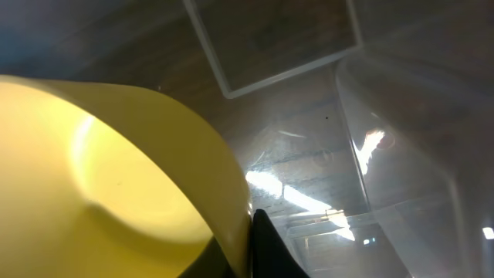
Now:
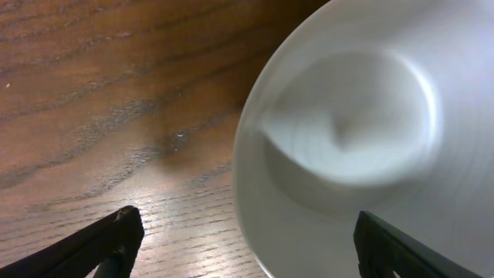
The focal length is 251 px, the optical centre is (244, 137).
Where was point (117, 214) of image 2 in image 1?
on the gripper
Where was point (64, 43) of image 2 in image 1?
out of view
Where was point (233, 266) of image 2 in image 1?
out of view
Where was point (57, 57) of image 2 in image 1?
out of view
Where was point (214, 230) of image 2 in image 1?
out of view
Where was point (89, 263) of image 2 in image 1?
on the gripper
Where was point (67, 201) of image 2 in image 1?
out of view
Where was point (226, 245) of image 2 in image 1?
out of view
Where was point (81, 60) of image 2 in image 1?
out of view
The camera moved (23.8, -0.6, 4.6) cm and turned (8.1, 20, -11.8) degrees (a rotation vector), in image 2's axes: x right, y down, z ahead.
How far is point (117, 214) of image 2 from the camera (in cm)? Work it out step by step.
In image 1: it moves with the camera, so can't triangulate
Estimated depth ≈ 8.6 cm
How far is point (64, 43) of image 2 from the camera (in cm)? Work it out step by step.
In image 1: out of view, so can't triangulate
Estimated depth ≈ 10.7 cm
